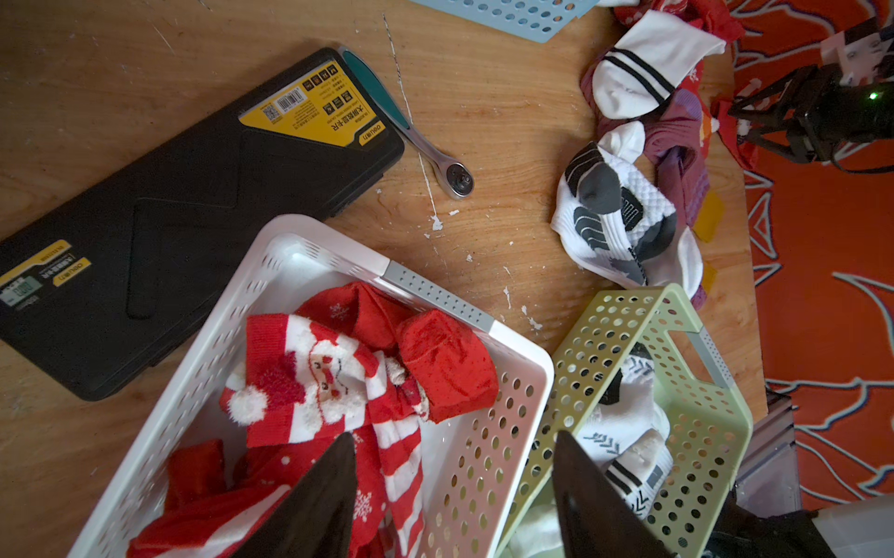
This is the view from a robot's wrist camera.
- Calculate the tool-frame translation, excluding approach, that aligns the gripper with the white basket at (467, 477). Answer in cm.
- right 1.2 cm / down 16.2 cm
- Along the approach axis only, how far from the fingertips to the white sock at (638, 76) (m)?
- around 0.319 m
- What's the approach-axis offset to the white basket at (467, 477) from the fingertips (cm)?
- around 8.9 cm
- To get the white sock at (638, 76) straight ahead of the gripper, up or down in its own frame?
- up
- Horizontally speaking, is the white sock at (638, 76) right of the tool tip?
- yes
